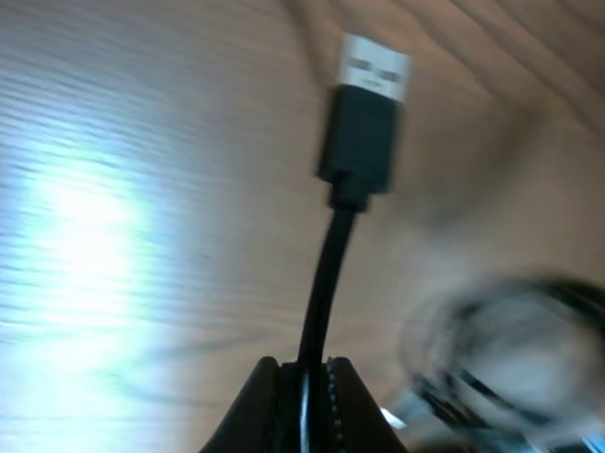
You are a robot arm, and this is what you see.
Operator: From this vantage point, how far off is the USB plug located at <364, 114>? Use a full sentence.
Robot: The USB plug located at <364, 114> is at a depth of 10.1 cm.
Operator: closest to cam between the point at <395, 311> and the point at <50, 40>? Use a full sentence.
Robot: Between the point at <395, 311> and the point at <50, 40>, the one that comes first in depth is the point at <50, 40>.
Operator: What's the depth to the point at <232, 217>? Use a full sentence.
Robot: The point at <232, 217> appears at a camera distance of 22.3 cm.
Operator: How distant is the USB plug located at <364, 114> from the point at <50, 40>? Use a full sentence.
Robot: As the crow flies, the point at <50, 40> to the USB plug located at <364, 114> is 12.2 cm.
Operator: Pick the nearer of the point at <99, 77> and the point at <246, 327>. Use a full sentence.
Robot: Weighing the point at <99, 77> against the point at <246, 327> for camera distance, the nearer is the point at <99, 77>.
